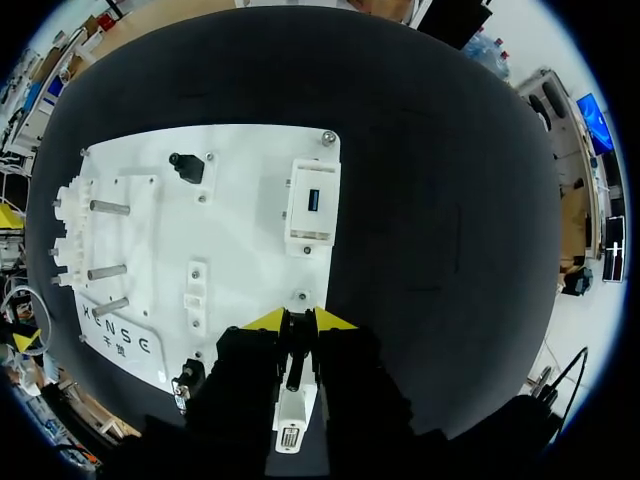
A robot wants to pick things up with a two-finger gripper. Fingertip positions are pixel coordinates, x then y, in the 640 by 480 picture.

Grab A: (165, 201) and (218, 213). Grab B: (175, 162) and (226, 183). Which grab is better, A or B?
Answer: B

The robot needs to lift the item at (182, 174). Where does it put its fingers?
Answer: [[190, 198], [207, 148]]

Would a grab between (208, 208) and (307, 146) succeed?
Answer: No

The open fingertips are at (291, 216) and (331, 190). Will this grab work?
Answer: No

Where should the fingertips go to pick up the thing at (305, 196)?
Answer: [[271, 201], [352, 209]]

